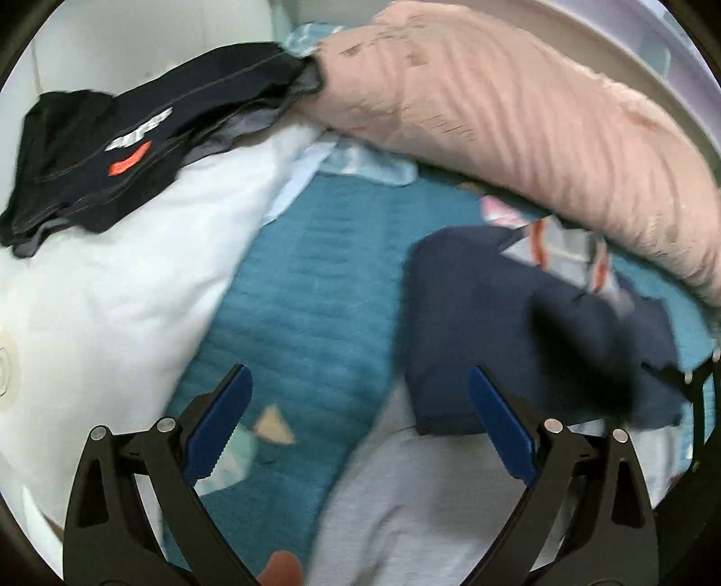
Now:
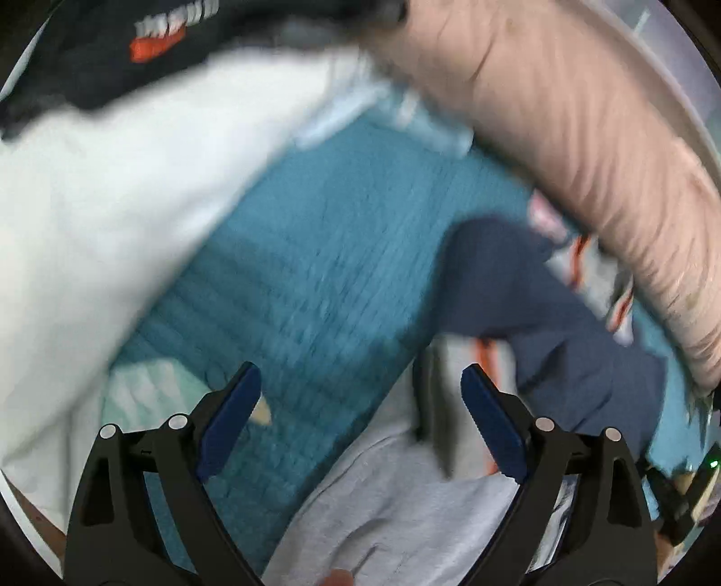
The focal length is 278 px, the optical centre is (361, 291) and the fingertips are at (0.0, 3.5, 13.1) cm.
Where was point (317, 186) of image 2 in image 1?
[292, 249]
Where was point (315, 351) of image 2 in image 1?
[318, 383]
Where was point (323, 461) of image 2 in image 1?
[341, 465]
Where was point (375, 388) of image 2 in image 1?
[372, 400]
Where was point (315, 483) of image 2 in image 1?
[336, 484]
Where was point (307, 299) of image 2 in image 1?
[304, 343]
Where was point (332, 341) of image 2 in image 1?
[330, 372]
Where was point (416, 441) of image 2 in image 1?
[415, 435]
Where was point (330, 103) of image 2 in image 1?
[285, 176]
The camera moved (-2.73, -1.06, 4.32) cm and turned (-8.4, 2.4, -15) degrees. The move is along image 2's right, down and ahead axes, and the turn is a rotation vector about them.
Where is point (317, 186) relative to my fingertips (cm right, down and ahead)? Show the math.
In image 1: (292, 249)
Lens distortion: small
Corrected for the turn = (292, 249) rotated by (8.4, -2.4, 15) degrees = (296, 187)
Disparity in x = 296 − 317 = -21 px
Pixels from centre = 296 − 361 = -65 px
Depth = (focal length × move right − pixels from centre × move ahead) / disparity = (278 × (-2.73) − (-65) × 4.32) / (-21) = (-758.94 − (-280.8)) / (-21) = -478.14 / (-21) = 22.8 cm
Right of the camera ≈ -3.8 cm
Down from the camera ≈ -9.1 cm
From the fingertips = (right, down, depth) − fingertips = (-3.8, -9.1, 22.8) − (0.0, 3.5, 13.1) = (-3.8, -12.6, 9.7) cm
Between the fingers? no
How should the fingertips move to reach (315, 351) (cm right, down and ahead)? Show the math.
In image 1: (318, 383)
Lens distortion: too large to triangulate
Depth by eye ≈ 17.2 cm
Right of the camera = (x − centre x) × depth / focal length = (315 − 361) × 17.2 / 278 = -2.8 cm
Down from the camera = (y − centre y) × depth / focal length = (351 − 291) × 17.2 / 278 = 3.7 cm
From the fingertips = (right, down, depth) − fingertips = (-2.8, 3.7, 17.2) − (0.0, 3.5, 13.1) = (-2.8, 0.2, 4.1) cm
Between the fingers? no
